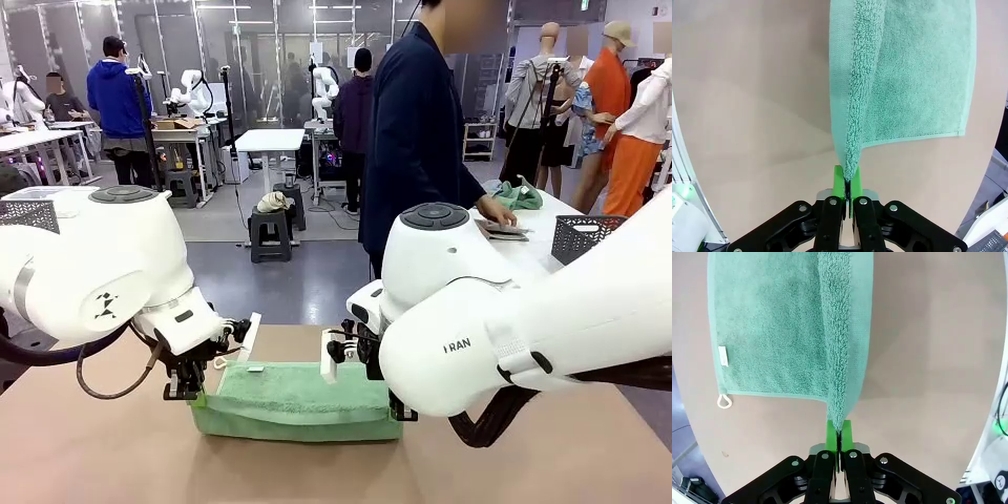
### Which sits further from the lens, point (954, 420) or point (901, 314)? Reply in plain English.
Given point (901, 314) and point (954, 420), the farther one from the lens is point (954, 420).

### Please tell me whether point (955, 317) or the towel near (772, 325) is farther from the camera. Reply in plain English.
Between point (955, 317) and the towel near (772, 325), the greater distance from the camera belongs to the towel near (772, 325).

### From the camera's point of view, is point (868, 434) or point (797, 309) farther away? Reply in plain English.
Between point (797, 309) and point (868, 434), the more distant from the lens is point (868, 434).

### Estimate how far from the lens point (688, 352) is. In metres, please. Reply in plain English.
Along the camera's viewing axis, point (688, 352) is 0.279 metres out.

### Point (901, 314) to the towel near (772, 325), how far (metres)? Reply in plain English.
In the real scene, point (901, 314) and the towel near (772, 325) are separated by 0.165 metres, point to point.

